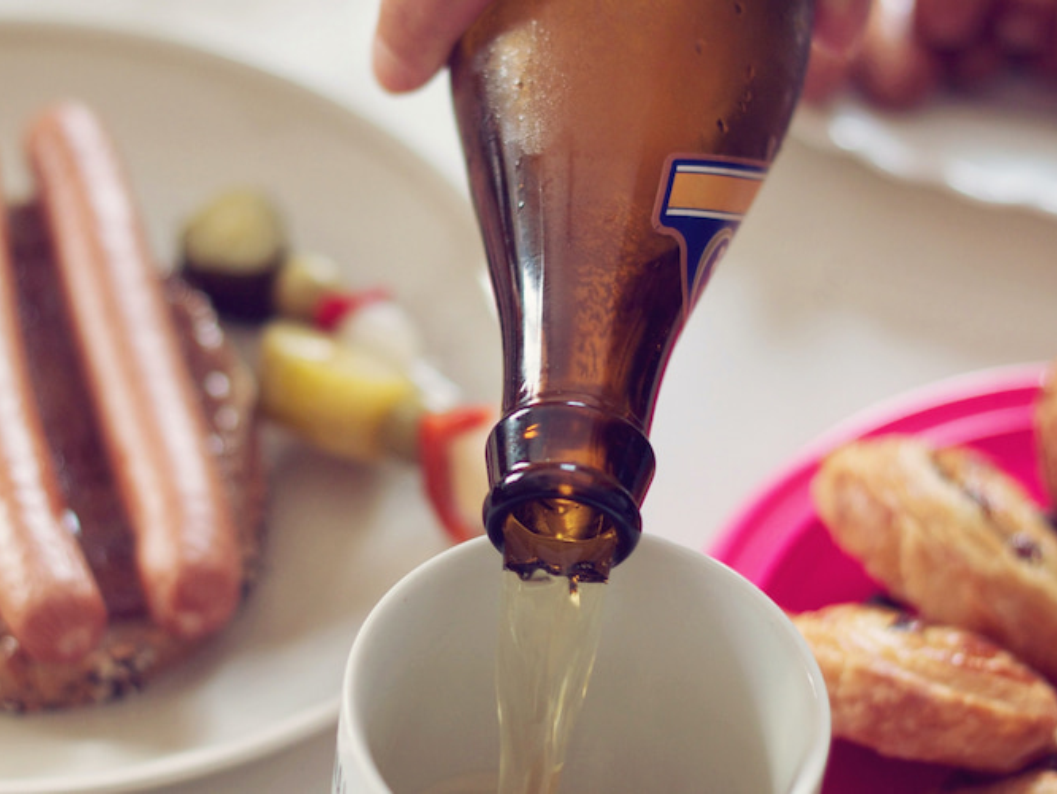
depth at the blue and orange label @ (705, 211): 33.4 cm
depth of the red garnish @ (443, 464): 46.4 cm
camera depth of the point at (422, 288): 53.1 cm
point-to-point distance the red garnish @ (443, 464)–the bottle neck @ (565, 488): 19.4 cm
range to the bottle opening: 28.2 cm
larger camera distance the bread slice or the bottle neck: The bread slice
nearer item, the point at (329, 607) vs the point at (234, 73): The point at (329, 607)
camera range to the point at (941, 19): 54.2 cm
